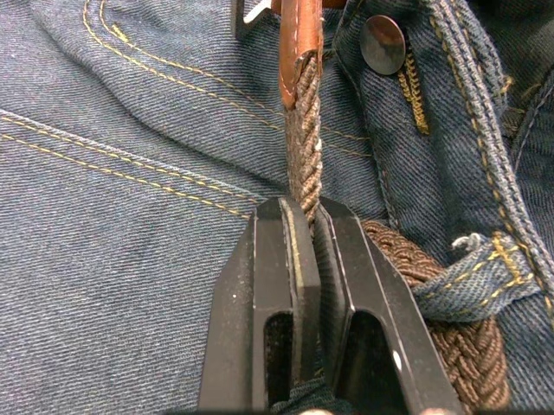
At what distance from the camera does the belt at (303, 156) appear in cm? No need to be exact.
8 cm

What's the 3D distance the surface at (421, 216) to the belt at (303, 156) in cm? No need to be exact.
4 cm

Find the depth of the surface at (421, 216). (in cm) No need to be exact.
10 cm

